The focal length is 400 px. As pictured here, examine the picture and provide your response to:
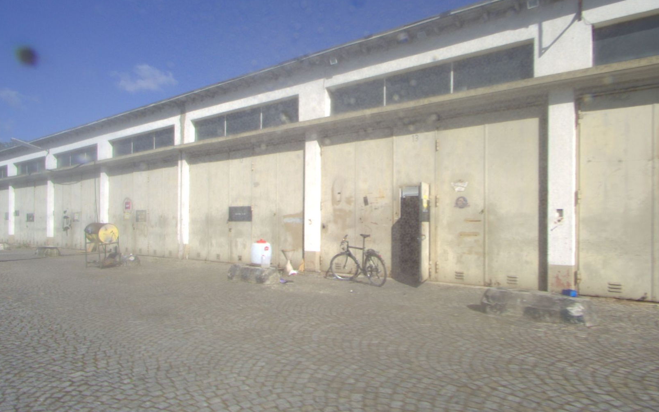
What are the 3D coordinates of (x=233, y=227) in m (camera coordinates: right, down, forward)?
(-3.13, 0.67, 13.09)

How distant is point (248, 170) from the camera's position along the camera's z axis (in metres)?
12.8

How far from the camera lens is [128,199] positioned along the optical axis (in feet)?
56.3

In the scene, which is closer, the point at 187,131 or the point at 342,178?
the point at 342,178

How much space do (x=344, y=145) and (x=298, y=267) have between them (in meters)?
3.52

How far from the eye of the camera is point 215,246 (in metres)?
13.6

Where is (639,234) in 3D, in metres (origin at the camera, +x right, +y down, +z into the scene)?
(5.34, 0.47, 6.89)

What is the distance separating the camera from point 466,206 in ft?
28.4

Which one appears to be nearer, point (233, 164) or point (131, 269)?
point (131, 269)

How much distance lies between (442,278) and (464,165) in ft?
8.02

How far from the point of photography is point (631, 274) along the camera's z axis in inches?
272

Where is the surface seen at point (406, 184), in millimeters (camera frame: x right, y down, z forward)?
(1818, -484, 9500)

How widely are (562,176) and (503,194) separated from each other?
3.61 ft

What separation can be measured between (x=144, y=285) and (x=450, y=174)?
23.7 feet

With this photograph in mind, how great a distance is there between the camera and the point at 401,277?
951cm

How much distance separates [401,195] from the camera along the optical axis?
31.6 ft

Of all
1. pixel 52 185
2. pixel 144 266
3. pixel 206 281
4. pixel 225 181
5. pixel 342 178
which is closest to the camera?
pixel 206 281

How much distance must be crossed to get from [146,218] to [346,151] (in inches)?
391

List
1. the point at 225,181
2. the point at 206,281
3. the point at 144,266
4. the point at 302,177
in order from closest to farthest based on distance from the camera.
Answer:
the point at 206,281 < the point at 302,177 < the point at 144,266 < the point at 225,181

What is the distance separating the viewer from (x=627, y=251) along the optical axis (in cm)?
698

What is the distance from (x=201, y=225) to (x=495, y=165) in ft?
32.5

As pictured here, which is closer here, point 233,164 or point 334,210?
point 334,210

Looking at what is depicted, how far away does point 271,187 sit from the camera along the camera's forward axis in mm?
12137
